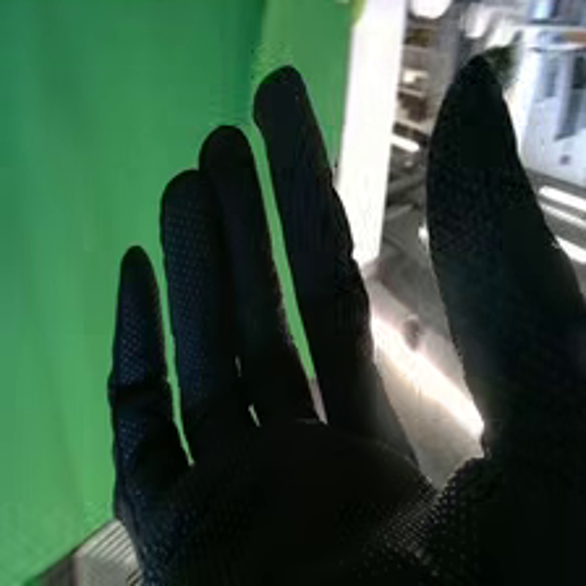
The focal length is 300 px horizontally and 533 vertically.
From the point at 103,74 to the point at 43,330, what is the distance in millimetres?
399

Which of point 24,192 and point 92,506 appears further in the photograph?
point 92,506

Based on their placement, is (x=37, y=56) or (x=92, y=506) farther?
(x=92, y=506)

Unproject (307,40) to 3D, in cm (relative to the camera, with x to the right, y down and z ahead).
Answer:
(4.0, -47.9, 100.3)

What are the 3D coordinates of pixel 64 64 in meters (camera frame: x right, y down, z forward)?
(-0.525, -0.289, 0.664)

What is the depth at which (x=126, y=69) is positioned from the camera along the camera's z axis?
0.735 m

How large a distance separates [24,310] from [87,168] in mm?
245

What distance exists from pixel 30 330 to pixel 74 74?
0.375m

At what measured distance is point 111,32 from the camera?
70.1 centimetres

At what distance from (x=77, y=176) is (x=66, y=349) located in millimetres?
269

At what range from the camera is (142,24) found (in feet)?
2.403

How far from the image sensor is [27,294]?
0.718m

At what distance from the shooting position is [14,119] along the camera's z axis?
0.634 m

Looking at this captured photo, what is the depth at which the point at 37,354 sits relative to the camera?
75.3 cm

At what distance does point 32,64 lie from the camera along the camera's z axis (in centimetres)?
63.3

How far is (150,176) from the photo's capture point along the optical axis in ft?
2.695

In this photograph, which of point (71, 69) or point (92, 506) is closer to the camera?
point (71, 69)

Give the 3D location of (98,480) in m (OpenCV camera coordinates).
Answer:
(-0.625, 0.337, 0.927)

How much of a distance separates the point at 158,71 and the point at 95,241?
0.303 m

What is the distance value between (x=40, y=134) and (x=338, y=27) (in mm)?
916

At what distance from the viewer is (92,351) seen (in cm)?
83.7
